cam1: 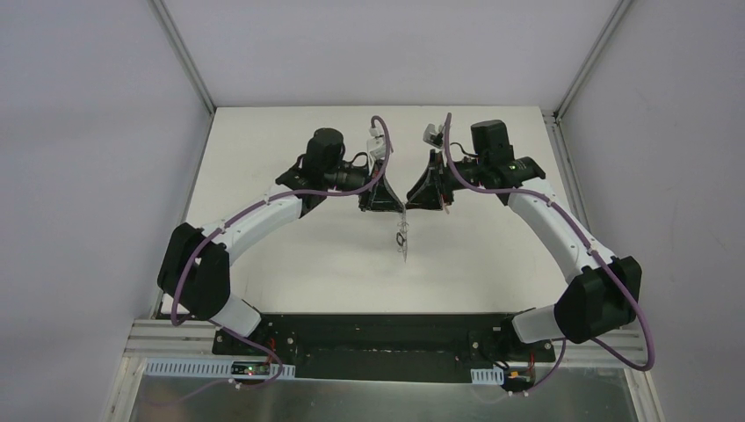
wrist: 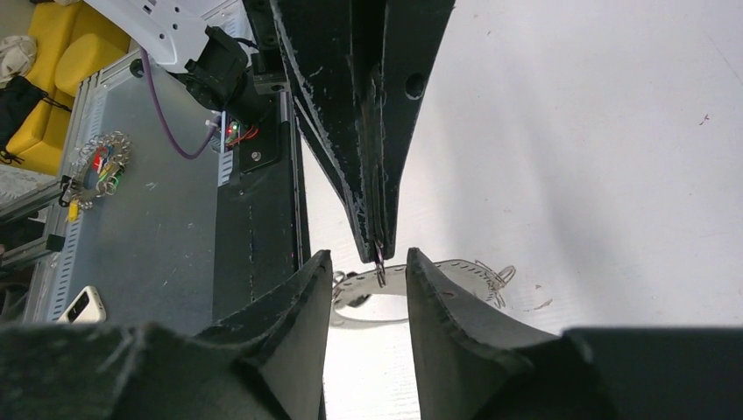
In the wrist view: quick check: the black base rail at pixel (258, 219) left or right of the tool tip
left
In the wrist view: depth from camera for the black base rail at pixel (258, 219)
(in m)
roughly 0.504 m
